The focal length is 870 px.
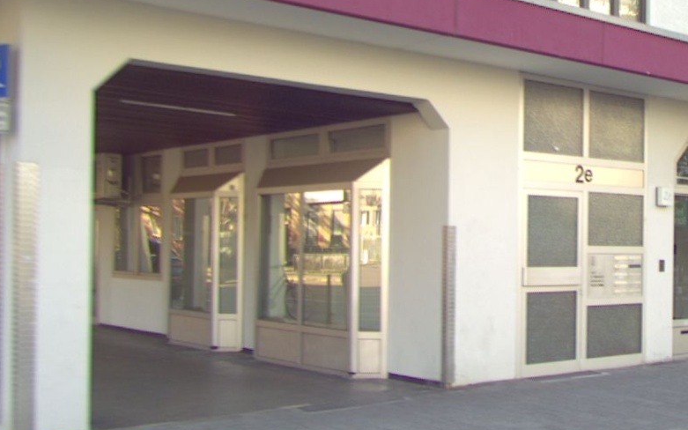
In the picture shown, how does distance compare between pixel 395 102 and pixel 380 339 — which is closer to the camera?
pixel 395 102

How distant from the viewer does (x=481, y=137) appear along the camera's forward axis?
30.9 ft

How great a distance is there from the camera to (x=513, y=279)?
960cm

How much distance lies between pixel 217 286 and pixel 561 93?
5505 millimetres

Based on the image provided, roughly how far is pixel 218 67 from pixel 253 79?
0.46 meters

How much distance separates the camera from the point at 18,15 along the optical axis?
745 cm

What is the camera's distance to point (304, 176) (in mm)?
11072

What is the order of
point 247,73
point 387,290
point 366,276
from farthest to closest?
point 366,276 → point 387,290 → point 247,73

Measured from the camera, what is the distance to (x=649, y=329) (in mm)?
10659

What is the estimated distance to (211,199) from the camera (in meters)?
12.7

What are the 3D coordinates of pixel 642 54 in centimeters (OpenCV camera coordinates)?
(326, -172, 925)

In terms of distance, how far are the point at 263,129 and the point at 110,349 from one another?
3.53 m

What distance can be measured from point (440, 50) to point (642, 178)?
3.35m

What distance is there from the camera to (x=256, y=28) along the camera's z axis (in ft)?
27.1

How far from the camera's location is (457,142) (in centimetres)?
925

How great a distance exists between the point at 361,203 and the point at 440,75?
174 cm

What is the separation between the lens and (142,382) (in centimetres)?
972

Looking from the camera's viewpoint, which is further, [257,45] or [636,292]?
[636,292]

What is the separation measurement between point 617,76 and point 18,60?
623 cm

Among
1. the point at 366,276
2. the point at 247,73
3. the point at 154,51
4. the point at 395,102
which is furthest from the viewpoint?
the point at 366,276

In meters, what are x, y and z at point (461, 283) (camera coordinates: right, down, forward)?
(1.24, 0.69, 9.25)

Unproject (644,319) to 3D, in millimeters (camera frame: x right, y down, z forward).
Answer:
(3793, 1272, 10619)

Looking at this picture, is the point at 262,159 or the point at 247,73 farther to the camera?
the point at 262,159
